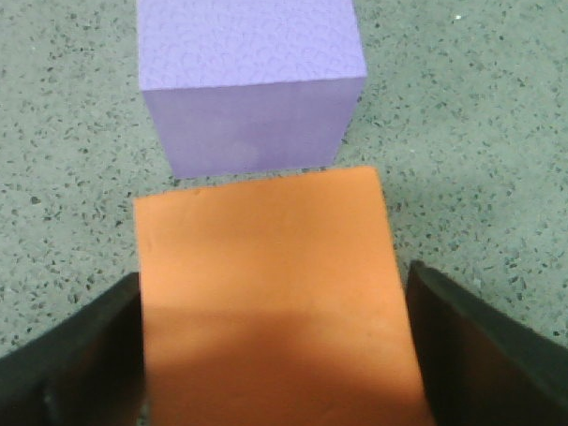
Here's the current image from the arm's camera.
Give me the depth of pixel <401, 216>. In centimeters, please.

17 cm.

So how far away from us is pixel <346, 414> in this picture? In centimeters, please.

9 cm.

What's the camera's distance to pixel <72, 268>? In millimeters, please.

159 mm.

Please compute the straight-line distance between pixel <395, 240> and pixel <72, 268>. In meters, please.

0.11 m.

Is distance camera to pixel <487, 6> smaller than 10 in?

Yes.

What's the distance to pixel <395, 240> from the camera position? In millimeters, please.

170 mm.

